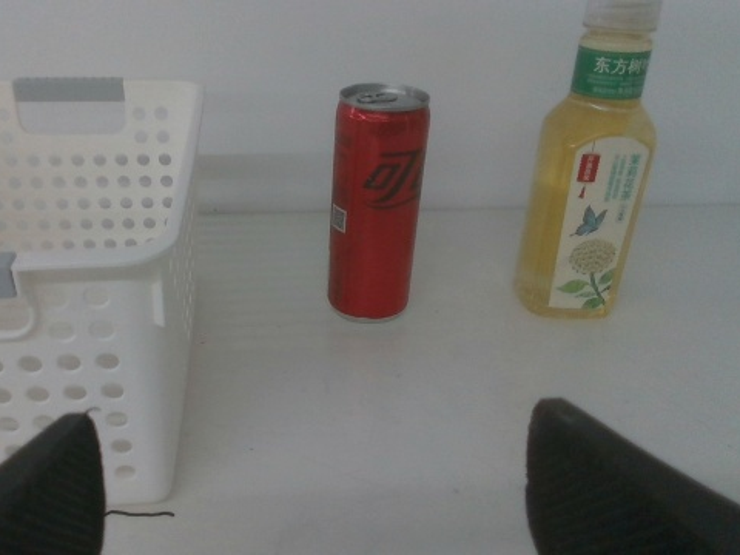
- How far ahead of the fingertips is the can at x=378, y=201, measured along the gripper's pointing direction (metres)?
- Ignoring sideways offset, the can at x=378, y=201 is ahead of the fingertips along the tool axis by 0.301 metres.
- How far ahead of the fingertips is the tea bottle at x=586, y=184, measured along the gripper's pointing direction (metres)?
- Ignoring sideways offset, the tea bottle at x=586, y=184 is ahead of the fingertips along the tool axis by 0.309 metres.
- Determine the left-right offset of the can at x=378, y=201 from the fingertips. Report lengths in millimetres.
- The side-to-side move that centers the gripper on the can at x=378, y=201 is 47 millimetres right.
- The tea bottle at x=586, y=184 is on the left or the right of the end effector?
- Measured against the claw, the tea bottle at x=586, y=184 lies right.
